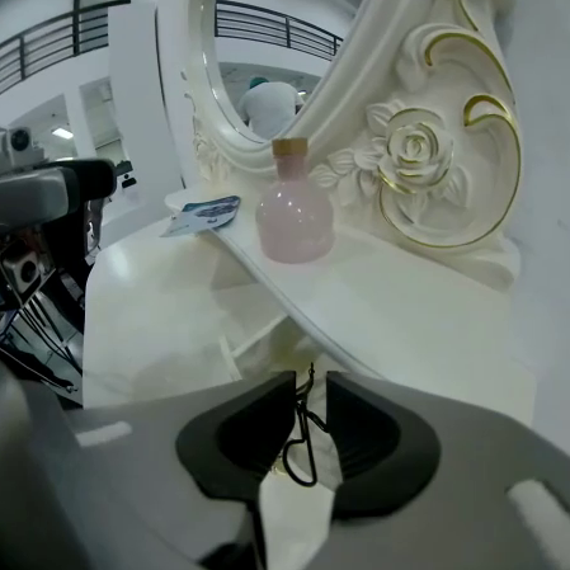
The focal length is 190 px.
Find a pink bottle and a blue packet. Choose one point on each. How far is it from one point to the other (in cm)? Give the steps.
Pink bottle: pixel (295, 215), depth ≈ 16.0 cm
Blue packet: pixel (199, 215), depth ≈ 28.2 cm
Gap in the image plane ≈ 17.8 cm
Depth gap = 28.2 - 16.0 = 12.2 cm
Distance = √(gap in the image plane² + depth gap²) = √(17.8² + 12.2²) = 21.6 cm
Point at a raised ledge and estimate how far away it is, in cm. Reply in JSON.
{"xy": [414, 307], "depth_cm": 13.7}
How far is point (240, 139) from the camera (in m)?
0.296
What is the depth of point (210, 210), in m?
0.299
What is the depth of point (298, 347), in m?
0.197
